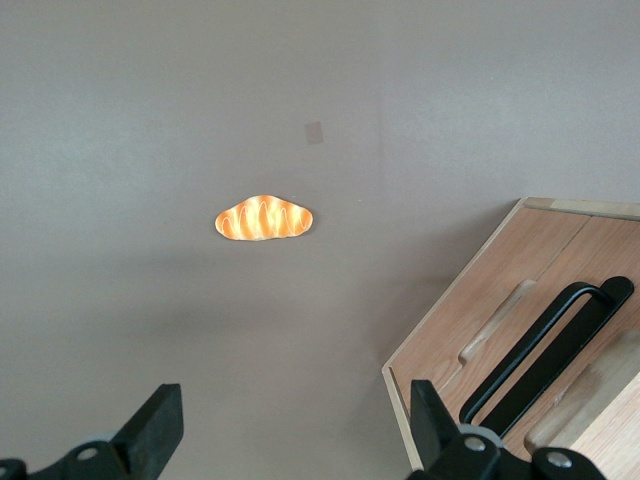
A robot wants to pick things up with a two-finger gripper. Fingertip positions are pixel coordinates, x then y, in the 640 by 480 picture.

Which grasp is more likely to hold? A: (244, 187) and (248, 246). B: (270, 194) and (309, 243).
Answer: A

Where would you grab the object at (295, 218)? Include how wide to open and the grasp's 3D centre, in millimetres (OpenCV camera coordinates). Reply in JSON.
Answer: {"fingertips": [[247, 193], [287, 242]], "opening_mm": 89, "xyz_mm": [-79, -40, 558]}

